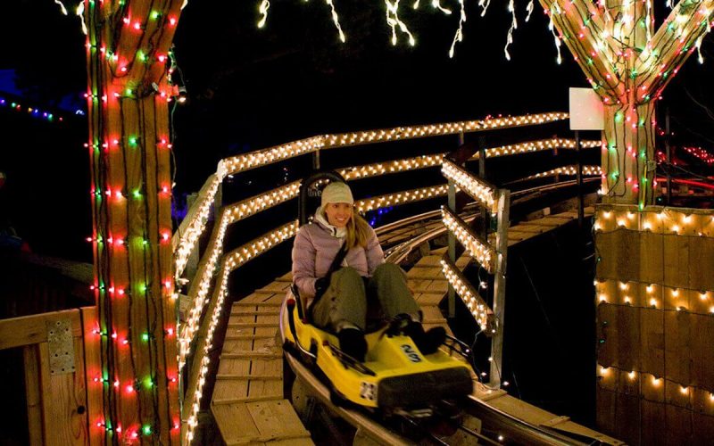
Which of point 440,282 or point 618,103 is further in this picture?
point 440,282

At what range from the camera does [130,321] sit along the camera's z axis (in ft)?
10.4

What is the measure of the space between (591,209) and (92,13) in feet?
24.7

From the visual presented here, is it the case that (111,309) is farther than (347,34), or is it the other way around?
(347,34)

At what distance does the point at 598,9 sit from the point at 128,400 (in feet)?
14.4

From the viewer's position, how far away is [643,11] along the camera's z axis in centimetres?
518

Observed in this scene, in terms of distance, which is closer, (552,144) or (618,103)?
(618,103)

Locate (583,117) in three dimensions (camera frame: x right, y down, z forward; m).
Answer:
(2.07, -0.97, 6.08)

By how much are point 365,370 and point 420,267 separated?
422cm

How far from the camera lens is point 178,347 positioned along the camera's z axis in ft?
11.9

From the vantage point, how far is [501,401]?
4.72 meters

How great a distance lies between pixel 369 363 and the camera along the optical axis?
362 centimetres

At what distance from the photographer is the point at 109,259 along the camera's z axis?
3119 millimetres

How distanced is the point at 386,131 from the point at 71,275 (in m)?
5.77

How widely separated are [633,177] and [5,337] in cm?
461

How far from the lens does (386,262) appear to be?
4.09m

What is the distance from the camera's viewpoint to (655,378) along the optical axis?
15.5 ft

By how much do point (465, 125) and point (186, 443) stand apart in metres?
7.55

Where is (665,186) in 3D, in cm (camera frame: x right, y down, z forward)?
(440, -52, 948)

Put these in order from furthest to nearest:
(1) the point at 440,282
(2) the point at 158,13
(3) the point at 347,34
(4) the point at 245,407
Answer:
(3) the point at 347,34 → (1) the point at 440,282 → (4) the point at 245,407 → (2) the point at 158,13

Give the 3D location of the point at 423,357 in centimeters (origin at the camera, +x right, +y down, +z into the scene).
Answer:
(36, 72, 355)

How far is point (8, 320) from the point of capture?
2.91 m

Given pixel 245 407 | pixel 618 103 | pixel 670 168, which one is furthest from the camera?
pixel 670 168
